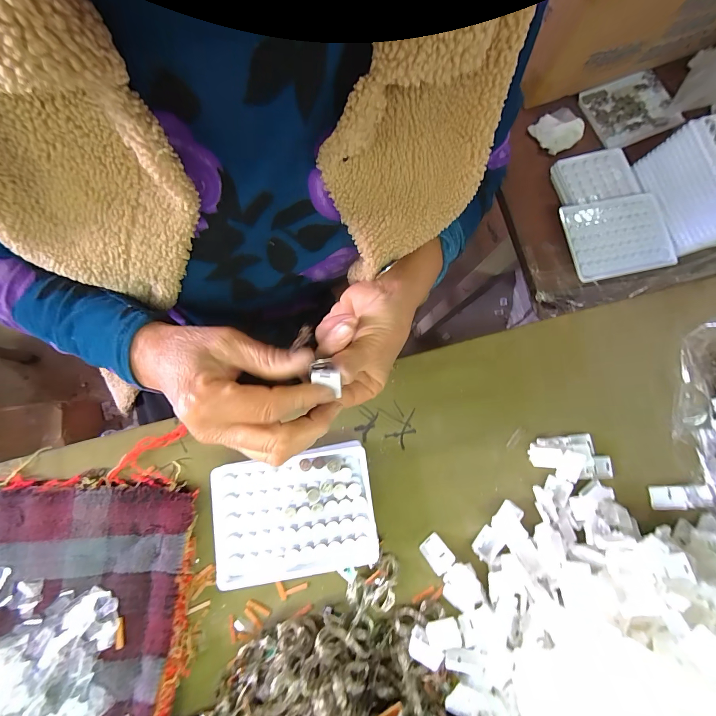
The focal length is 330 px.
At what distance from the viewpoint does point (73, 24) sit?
0.119 m

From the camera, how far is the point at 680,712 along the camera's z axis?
20.9cm

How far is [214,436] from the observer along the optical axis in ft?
0.643

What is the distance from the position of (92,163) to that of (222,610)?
1.124ft

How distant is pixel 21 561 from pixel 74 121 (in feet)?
1.063

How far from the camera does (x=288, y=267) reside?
27.8 cm

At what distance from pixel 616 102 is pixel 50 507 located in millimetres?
789

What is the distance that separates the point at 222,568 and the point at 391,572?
14.3 centimetres

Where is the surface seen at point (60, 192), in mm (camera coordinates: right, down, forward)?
(-180, -100, 198)

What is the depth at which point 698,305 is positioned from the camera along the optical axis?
346 mm

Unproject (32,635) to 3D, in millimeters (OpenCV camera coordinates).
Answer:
(-252, 215, 253)

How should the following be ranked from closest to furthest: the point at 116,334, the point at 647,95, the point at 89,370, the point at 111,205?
the point at 111,205
the point at 116,334
the point at 647,95
the point at 89,370

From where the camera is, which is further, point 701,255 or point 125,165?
point 701,255

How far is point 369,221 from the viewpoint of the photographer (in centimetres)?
24.3

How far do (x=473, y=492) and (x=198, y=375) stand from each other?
266 millimetres

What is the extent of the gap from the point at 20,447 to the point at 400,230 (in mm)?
1110

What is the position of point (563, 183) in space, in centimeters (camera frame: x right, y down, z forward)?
(25.5, -21.7, 40.5)

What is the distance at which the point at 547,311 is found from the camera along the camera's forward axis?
400 millimetres

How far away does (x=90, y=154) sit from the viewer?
7.14 inches

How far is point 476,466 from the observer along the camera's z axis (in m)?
0.317

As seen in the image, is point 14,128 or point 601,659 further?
point 601,659

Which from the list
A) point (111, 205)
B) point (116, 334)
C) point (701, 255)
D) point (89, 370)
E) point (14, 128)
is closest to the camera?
point (14, 128)

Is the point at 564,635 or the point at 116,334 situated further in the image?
the point at 564,635
